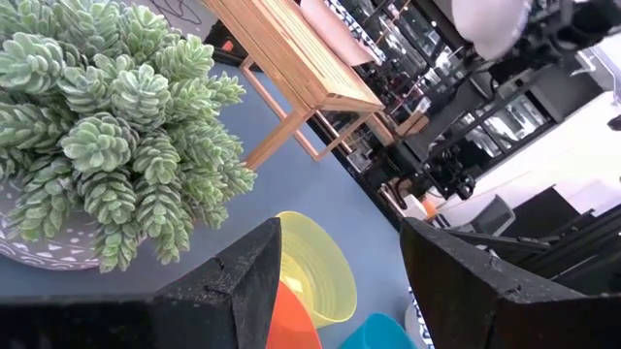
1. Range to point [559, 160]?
335 centimeters
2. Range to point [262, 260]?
8 centimeters
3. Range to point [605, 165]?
317 centimeters
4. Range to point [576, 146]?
329 centimeters
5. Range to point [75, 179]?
12 centimeters
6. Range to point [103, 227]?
13 centimeters
